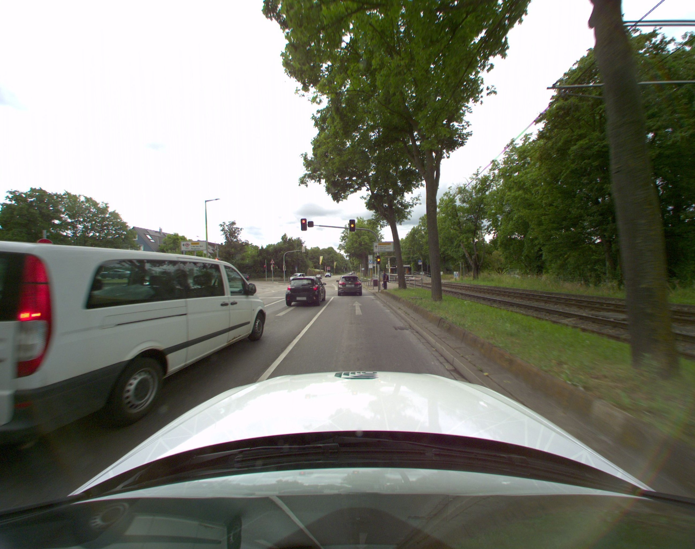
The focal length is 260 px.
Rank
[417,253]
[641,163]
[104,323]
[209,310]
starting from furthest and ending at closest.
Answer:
[417,253], [209,310], [641,163], [104,323]

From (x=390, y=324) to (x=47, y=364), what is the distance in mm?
6881

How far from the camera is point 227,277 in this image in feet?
16.1

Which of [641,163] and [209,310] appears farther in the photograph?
[209,310]

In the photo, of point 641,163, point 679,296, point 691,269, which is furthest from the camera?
point 691,269

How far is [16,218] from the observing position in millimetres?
32973

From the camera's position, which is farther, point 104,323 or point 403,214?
point 403,214

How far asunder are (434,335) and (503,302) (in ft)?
30.5

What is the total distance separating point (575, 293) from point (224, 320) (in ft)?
56.6

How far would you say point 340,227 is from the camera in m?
23.2

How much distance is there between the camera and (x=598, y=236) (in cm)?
1616

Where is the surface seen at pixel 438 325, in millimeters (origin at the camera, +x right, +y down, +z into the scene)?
(2163, 1298, 6504)

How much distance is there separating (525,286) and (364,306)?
561 inches

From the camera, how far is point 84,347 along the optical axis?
224cm

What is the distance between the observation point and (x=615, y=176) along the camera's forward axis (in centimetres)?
291

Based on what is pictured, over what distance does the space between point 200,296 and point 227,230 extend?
5774 cm

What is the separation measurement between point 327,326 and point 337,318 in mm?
1310

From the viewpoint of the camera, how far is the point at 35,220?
1242 inches

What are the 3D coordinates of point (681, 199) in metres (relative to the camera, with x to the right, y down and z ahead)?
(15.82, -3.48, 12.49)

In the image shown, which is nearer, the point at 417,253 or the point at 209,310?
the point at 209,310

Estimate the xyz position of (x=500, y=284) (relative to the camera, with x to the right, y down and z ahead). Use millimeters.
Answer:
(13006, 1017, 22828)

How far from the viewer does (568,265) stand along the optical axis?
77.0 feet

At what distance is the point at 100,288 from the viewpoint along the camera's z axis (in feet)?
7.90
